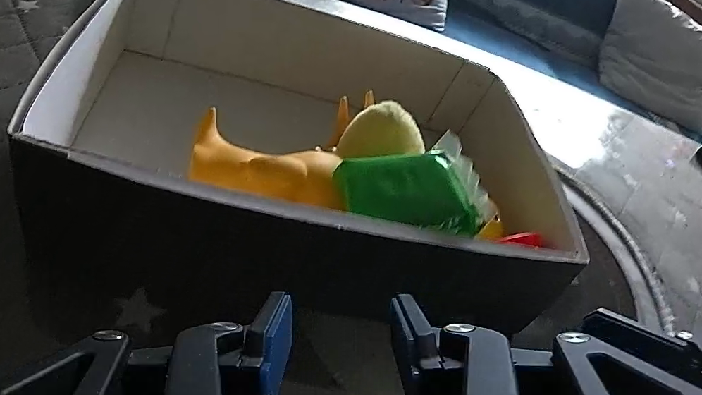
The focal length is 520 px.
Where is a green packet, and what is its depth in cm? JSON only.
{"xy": [398, 187], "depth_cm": 23.6}
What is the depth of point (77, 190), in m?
0.192
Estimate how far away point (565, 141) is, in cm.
51.4
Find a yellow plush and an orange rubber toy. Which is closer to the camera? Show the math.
Yellow plush: pixel (381, 127), depth ~ 28.5 cm
Orange rubber toy: pixel (256, 165), depth ~ 23.9 cm
Depths: 23.9 < 28.5
Answer: orange rubber toy
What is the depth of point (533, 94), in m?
0.577
